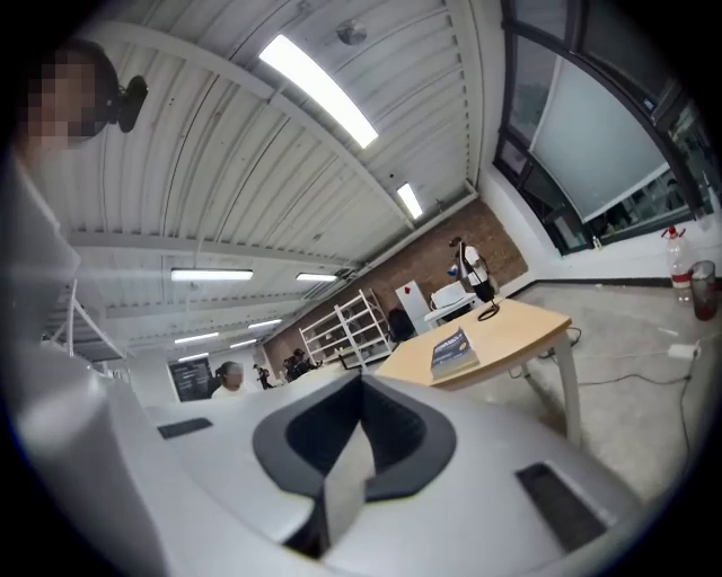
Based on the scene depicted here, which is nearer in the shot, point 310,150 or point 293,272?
point 310,150

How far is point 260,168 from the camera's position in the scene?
1.413 metres

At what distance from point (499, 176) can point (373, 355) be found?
5.368m

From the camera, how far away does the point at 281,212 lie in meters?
2.131

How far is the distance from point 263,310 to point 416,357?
5.247 m

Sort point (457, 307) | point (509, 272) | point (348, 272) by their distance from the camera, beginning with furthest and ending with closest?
1. point (348, 272)
2. point (509, 272)
3. point (457, 307)

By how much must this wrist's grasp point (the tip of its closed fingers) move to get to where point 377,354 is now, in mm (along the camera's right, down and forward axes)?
(567, 1958, 4771)

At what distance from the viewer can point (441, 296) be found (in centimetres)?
240.2

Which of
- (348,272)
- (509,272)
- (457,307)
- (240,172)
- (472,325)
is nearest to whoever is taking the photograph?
(472,325)

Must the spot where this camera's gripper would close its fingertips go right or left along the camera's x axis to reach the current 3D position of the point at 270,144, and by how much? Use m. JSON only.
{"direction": "left", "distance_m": 0.846}

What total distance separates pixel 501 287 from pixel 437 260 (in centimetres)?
173.4

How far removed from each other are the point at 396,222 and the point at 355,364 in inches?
167.46

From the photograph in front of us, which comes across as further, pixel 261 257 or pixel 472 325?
pixel 261 257

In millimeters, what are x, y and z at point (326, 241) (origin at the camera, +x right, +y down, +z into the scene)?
(-659, -943, 3384)

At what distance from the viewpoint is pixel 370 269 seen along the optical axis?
16.591ft

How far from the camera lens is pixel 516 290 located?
10.400 feet

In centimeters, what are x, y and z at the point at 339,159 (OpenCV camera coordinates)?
(-23.6, -154.3, 175.1)

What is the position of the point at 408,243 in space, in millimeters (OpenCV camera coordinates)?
(1381, -1201, 4482)

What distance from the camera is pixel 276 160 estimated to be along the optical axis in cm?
142.9

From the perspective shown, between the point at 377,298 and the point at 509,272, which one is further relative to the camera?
the point at 377,298

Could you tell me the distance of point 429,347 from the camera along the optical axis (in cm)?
104.0

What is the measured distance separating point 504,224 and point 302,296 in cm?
589.2

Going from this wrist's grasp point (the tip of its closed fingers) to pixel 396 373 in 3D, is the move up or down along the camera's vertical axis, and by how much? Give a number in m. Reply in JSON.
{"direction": "down", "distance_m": 0.437}

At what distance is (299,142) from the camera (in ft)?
4.449

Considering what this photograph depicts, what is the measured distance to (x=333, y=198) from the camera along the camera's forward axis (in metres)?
2.361

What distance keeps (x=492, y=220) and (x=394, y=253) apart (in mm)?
2684

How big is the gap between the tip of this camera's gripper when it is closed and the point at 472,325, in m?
1.139
